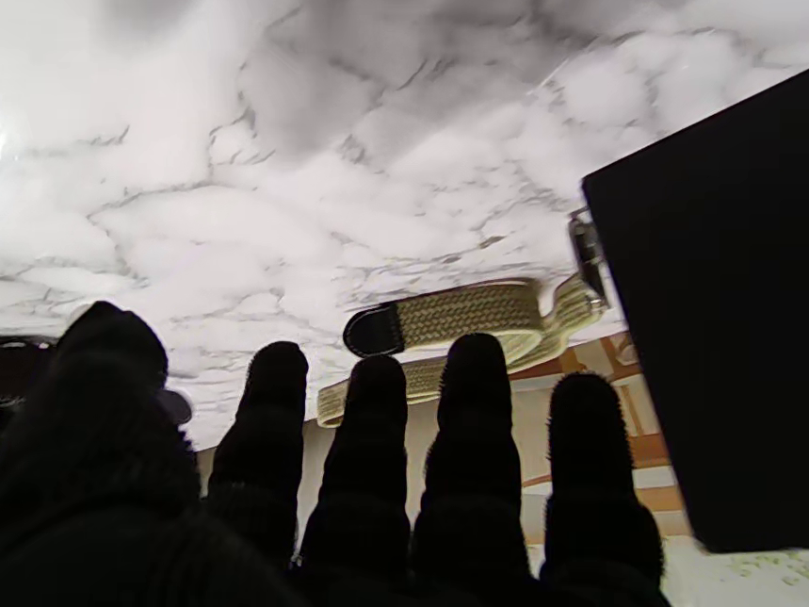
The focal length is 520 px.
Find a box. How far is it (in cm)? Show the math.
Location: (790, 287)
Opposite edges: (771, 88), (771, 550)
Span in pixels = 550 - 88 = 462 px
Real span ≈ 15.1 cm
Depth = focal length · real span / span in pixels = 520 · 15.1 / 462 = 17.0 cm
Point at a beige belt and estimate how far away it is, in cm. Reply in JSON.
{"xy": [461, 315], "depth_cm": 31.7}
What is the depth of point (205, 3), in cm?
12.5
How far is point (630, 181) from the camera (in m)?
0.203
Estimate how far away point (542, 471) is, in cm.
57.6
